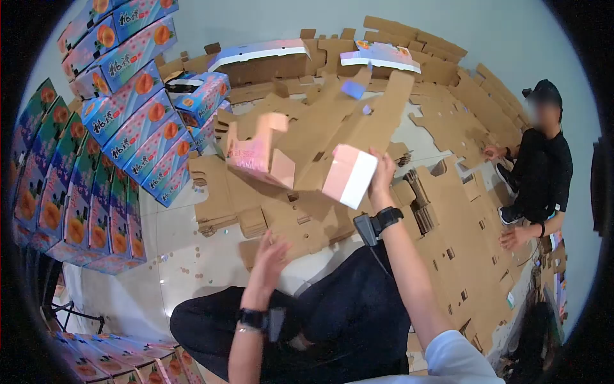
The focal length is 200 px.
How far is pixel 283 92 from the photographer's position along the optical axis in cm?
75.3

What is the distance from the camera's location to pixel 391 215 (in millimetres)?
356

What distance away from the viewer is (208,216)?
0.563 m

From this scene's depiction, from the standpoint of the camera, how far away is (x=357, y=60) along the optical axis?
0.893 meters

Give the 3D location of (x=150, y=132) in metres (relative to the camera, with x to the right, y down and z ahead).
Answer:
(-0.455, -0.159, 0.414)

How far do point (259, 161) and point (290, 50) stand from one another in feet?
2.164

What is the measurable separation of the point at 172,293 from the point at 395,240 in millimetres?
704

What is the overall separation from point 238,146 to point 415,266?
0.512 metres

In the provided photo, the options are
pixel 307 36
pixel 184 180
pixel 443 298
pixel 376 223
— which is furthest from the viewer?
pixel 307 36

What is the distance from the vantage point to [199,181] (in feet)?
2.088

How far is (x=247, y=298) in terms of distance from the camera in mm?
310

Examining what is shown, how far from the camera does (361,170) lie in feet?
1.157

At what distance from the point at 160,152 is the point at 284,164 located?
41.0cm

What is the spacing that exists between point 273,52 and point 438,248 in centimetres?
102.9

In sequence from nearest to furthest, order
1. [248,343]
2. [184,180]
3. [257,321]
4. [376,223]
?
1. [248,343]
2. [257,321]
3. [376,223]
4. [184,180]

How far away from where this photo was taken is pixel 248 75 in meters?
0.910

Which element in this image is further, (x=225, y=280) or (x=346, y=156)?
(x=225, y=280)

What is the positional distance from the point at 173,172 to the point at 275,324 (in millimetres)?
587

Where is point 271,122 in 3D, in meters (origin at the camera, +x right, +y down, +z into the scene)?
(-0.078, -0.140, 0.400)

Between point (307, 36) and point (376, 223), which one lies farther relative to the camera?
point (307, 36)

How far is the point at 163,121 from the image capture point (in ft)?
1.438

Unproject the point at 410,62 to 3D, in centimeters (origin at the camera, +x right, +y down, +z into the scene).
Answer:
(64.2, -78.4, 92.2)

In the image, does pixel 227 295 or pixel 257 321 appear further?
pixel 227 295
